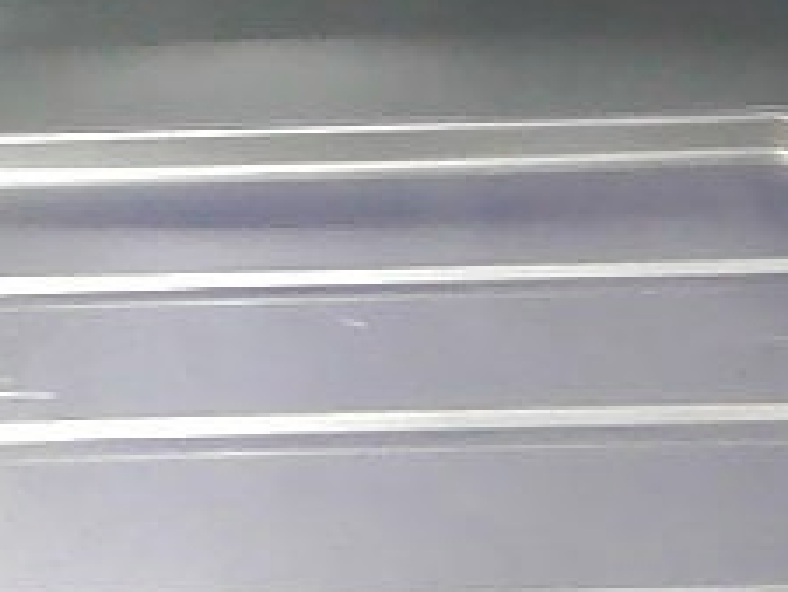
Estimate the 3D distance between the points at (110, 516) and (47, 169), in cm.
11.4
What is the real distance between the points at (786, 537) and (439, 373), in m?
0.08
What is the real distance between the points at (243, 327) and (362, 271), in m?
0.03
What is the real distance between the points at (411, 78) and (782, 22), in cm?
10.5
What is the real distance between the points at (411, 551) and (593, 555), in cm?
3.3
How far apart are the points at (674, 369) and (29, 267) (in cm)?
14.2
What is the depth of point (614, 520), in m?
0.32
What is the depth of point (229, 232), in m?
0.39
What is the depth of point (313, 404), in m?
0.35
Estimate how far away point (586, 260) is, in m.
0.38
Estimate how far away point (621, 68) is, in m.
0.45
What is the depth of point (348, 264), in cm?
38.5
